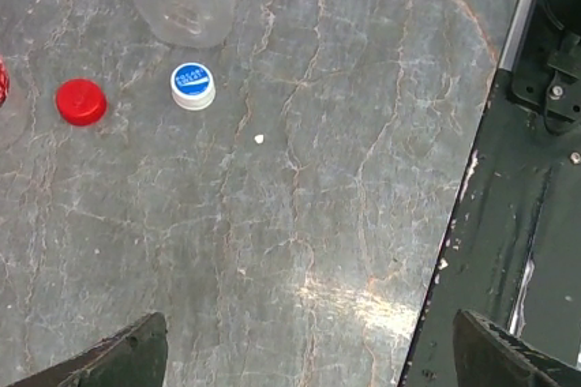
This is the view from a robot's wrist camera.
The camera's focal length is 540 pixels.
**So is the red cap left of the fingers, or right of them?**
left

**Approach-axis distance from fingertips to the red cap, please. [cm] Number only.**
23.3

